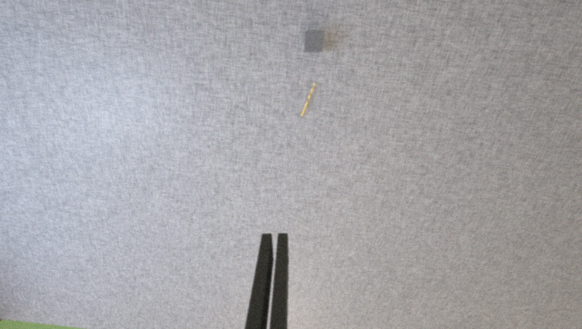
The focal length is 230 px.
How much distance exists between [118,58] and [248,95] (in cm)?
20.2

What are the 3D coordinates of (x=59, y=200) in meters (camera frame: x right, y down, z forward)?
(-0.451, 0.070, 0.453)

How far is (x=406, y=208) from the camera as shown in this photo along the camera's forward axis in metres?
0.430

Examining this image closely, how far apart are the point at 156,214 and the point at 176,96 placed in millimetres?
237

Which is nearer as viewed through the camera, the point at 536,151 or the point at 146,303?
the point at 536,151

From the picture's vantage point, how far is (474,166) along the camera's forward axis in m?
0.394

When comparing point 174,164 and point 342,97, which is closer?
point 342,97

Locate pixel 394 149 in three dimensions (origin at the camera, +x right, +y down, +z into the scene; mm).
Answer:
(173, -26, 388)

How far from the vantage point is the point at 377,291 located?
51.1cm

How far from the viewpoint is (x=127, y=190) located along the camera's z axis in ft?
1.439

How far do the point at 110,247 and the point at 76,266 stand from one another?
0.110 meters

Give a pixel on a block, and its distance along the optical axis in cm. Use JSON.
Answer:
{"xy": [313, 41], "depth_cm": 31.2}

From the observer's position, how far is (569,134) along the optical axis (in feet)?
1.209

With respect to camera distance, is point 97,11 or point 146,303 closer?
point 97,11

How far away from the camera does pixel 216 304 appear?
1.791 ft

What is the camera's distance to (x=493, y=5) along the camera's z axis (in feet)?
1.014

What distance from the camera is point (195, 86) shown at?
0.363m

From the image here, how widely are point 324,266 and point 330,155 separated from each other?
247mm
